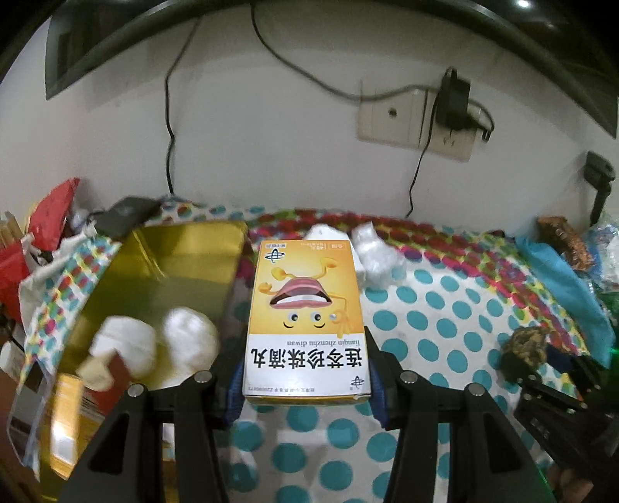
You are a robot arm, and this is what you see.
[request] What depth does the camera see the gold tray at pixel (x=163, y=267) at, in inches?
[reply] 10
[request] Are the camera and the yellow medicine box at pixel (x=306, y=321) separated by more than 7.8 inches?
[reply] No.
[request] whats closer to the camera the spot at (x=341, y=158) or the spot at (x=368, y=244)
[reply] spot at (x=368, y=244)
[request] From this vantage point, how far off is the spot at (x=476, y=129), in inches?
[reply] 8
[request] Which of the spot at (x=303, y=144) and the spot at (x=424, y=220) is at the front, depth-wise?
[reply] spot at (x=303, y=144)
